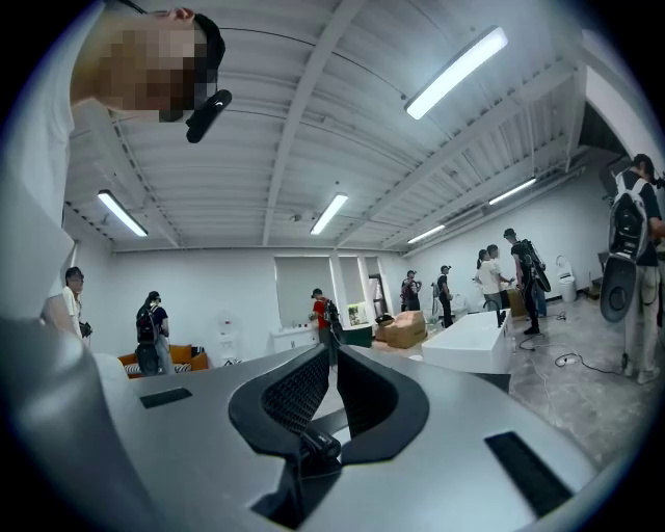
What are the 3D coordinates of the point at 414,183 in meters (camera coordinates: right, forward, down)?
(1.217, 2.079, -1.270)

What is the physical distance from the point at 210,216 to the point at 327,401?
10.910 ft

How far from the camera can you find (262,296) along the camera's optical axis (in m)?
3.106

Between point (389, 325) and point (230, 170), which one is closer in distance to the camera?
point (230, 170)

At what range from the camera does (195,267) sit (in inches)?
103.34

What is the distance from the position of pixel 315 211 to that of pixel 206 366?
357.7 cm

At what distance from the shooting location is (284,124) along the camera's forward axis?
1.179 metres

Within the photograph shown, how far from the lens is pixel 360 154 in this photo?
1699mm

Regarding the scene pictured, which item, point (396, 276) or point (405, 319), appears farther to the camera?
point (396, 276)

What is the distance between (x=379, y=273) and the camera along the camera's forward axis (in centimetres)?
482.2

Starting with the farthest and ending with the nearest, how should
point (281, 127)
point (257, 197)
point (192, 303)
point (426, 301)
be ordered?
point (426, 301) > point (192, 303) > point (257, 197) > point (281, 127)

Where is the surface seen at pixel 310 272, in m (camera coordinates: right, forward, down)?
(-0.599, 3.797, 0.161)

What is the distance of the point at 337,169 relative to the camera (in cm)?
192.1

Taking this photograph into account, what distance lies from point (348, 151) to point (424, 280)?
4.548 m

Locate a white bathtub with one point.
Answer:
(478,341)

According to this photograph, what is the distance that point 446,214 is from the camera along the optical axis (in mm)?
3102

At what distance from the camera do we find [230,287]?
112.49 inches

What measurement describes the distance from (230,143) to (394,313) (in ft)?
16.740
